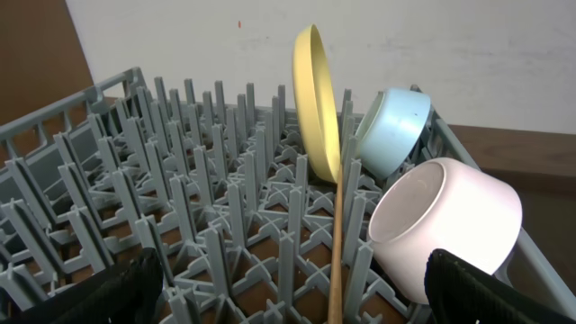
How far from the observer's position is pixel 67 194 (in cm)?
34.9

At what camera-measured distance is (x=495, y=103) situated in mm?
566

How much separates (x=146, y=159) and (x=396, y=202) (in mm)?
311

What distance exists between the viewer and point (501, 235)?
182 millimetres

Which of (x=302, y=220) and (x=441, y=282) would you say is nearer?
(x=441, y=282)

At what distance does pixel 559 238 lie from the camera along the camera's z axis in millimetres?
319

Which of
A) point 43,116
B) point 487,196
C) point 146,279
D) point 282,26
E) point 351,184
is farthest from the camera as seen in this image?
point 282,26

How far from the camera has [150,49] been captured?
22.81 inches

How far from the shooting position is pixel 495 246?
0.18 meters

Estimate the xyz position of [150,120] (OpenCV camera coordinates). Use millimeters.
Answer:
(-236, -72, 495)

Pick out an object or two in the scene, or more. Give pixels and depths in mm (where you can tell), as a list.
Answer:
- plate [317,99]
- chopstick [337,243]: 271 mm

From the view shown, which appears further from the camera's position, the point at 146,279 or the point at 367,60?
the point at 367,60

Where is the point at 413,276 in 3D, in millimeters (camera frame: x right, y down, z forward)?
(89, 82, 209)

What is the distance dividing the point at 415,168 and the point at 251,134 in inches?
11.61

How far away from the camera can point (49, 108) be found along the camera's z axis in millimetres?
354

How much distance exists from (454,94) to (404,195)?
1.392ft

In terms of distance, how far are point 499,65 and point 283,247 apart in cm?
55.4

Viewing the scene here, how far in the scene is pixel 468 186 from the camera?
0.655 ft
